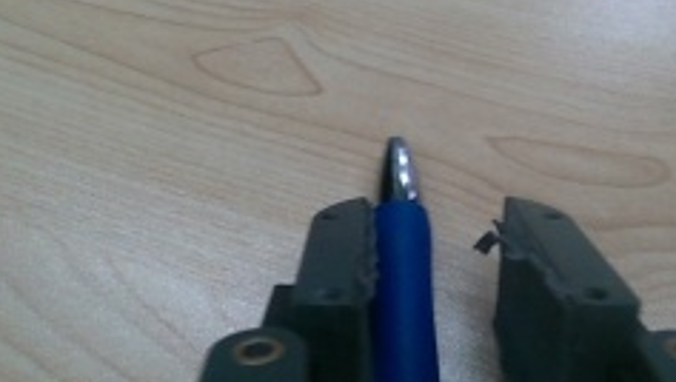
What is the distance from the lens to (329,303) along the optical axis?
68 mm

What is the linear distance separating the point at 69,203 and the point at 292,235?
0.046 metres

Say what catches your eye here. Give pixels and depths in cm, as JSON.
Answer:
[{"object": "blue pen", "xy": [403, 303], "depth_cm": 8.8}]

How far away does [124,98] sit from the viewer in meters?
0.141

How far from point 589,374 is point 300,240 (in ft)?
0.212

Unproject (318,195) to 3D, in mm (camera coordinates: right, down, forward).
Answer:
(-4, 1, 125)

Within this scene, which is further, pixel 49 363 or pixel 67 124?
pixel 67 124

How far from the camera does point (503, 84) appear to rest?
0.444 ft

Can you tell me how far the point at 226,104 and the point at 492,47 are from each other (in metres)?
0.061

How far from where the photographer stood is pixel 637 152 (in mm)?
124

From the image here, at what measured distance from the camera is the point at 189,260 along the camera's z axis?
12.0 centimetres

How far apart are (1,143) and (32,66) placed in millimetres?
21

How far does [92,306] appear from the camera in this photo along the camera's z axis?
0.117m

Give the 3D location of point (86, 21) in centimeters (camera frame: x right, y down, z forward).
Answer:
(-6.0, -4.0, 15.4)

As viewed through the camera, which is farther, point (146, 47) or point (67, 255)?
point (146, 47)

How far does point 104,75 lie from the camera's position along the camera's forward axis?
14.5 cm

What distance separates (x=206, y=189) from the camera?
0.420 ft
